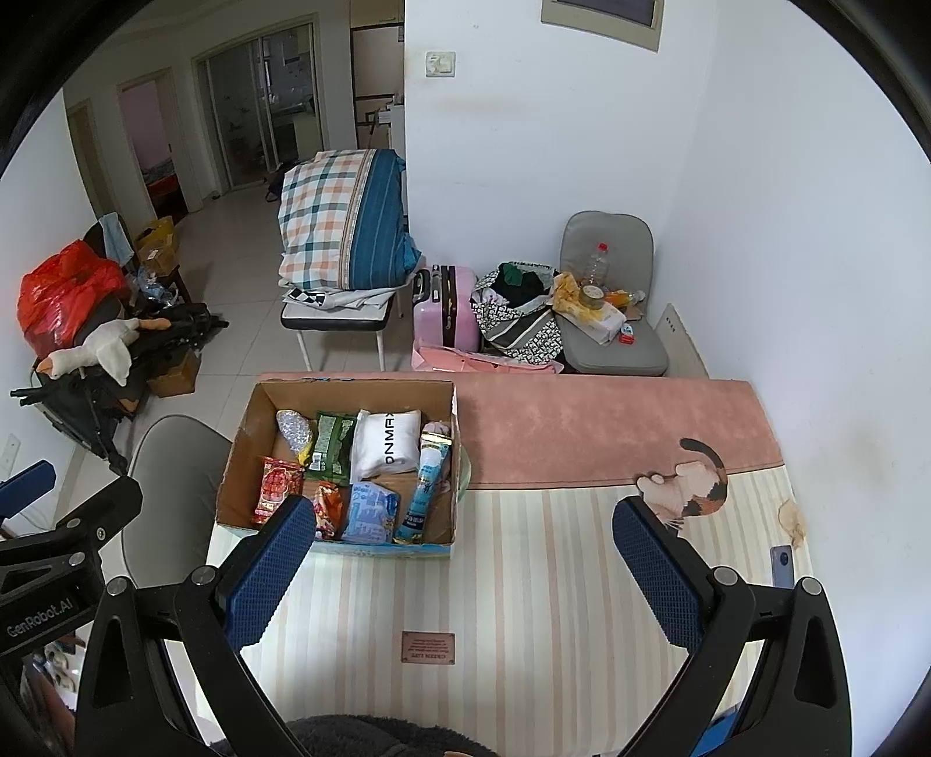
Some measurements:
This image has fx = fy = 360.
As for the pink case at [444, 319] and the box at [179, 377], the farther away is the box.
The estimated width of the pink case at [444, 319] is 0.20 m.
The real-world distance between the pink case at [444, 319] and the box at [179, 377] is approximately 1.45 m.
